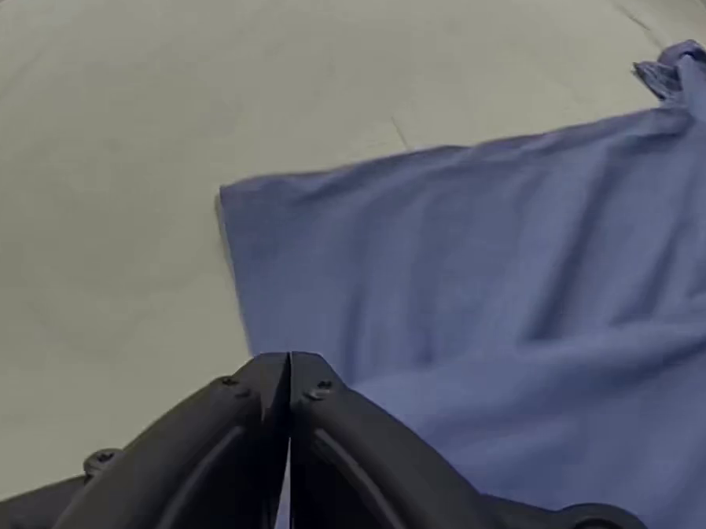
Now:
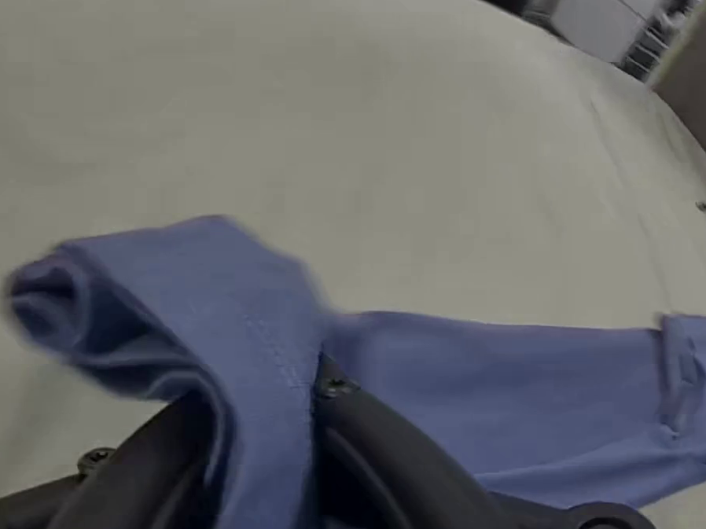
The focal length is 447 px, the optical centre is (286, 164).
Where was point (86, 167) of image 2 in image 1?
[148, 343]
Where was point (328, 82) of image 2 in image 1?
[378, 120]
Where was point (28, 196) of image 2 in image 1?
[99, 399]
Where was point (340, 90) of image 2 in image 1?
[395, 123]
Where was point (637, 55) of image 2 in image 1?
out of view
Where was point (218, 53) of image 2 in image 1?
[246, 133]
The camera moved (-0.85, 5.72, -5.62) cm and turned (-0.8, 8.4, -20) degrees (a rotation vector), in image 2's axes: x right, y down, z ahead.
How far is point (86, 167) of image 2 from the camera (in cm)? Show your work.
In image 1: (148, 343)
Lens distortion: too large to triangulate
Depth ≈ 27.4 cm
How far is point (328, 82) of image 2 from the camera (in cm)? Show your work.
In image 1: (378, 120)
Lens distortion: small
Corrected for the turn = (378, 120) rotated by (0.8, -8.4, 20) degrees = (323, 137)
Parallax in y = 137 - 82 = 55 px
Pixels from centre = 137 - 164 = -27 px
Depth = (focal length × move down - pixels from centre × move ahead) / parallax = (447 × 5.72 - (-27) × (-5.62)) / 55 = (2556.84 - 151.74) / 55 = 2405.1 / 55 = 43.7 cm
